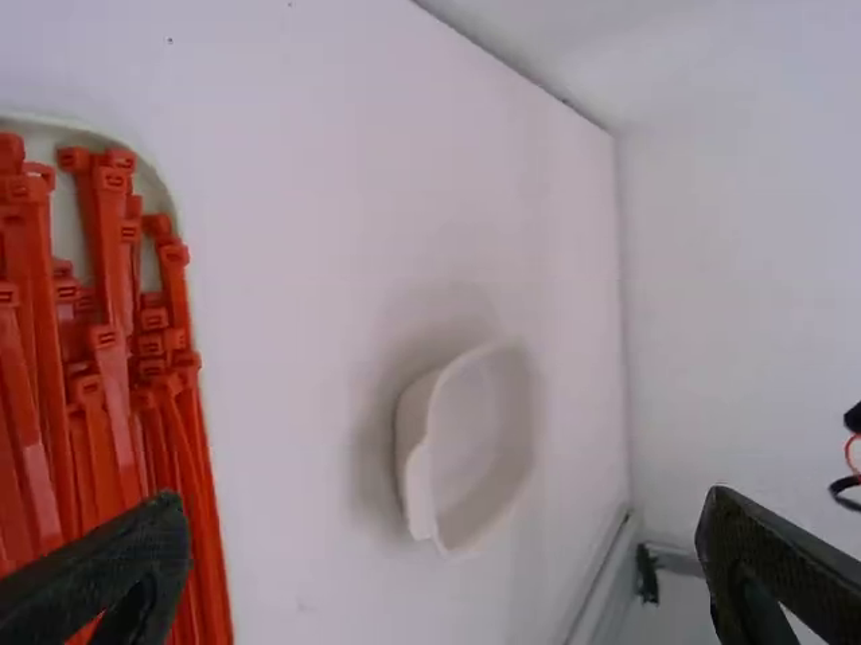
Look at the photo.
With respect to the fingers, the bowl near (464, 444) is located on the right.
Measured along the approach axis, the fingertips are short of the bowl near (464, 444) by 288 millimeters.
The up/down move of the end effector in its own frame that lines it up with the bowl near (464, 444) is 214 millimeters down.
